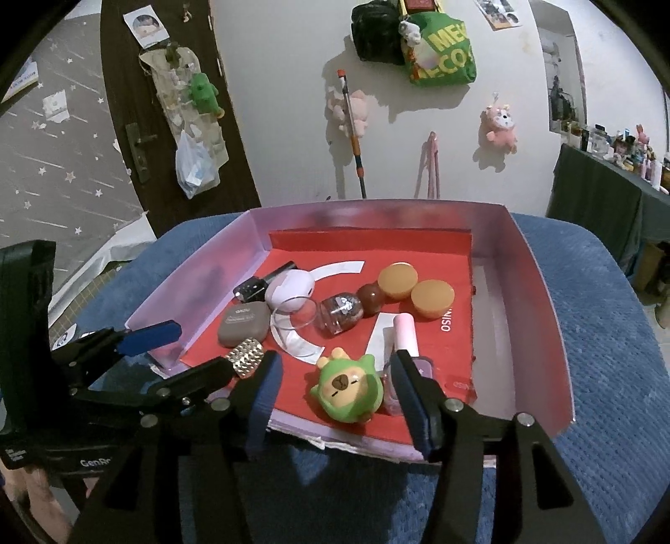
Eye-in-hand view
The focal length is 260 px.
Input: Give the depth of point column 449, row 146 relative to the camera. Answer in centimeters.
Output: Seen from the camera, point column 449, row 146 lies at a depth of 106 centimeters.
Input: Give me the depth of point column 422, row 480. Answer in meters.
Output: In camera coordinates, point column 422, row 480 has a depth of 0.11 meters.
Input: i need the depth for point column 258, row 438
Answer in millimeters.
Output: From the lens, point column 258, row 438 is about 73 millimeters away.
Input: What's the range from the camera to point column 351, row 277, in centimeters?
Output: From the lens, point column 351, row 277 is about 27 centimeters away.
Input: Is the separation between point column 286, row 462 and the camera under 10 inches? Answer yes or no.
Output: Yes.
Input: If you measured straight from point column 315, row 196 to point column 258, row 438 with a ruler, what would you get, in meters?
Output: The distance of point column 315, row 196 from point column 258, row 438 is about 1.51 meters.
